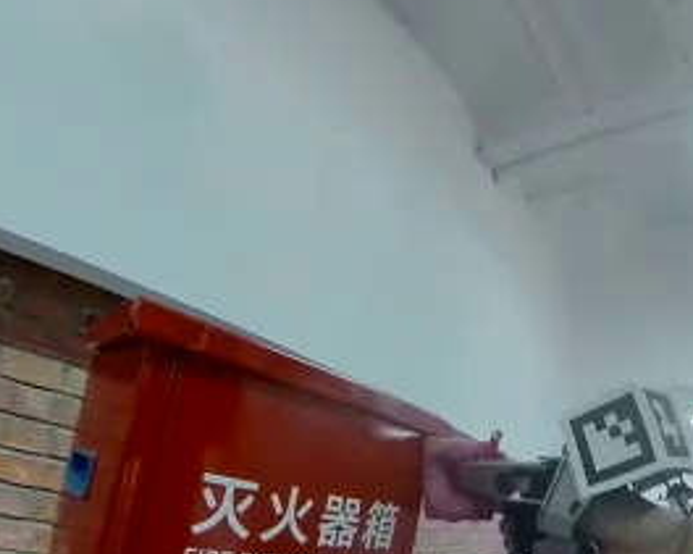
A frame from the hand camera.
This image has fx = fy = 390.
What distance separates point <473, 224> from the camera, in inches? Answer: 72.9 in
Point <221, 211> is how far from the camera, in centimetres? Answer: 75.5 cm
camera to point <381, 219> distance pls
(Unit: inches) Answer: 48.1 in
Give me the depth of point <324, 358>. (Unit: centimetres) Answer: 89.4 cm
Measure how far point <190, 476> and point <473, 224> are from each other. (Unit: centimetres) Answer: 179.0 cm
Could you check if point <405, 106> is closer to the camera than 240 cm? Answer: yes
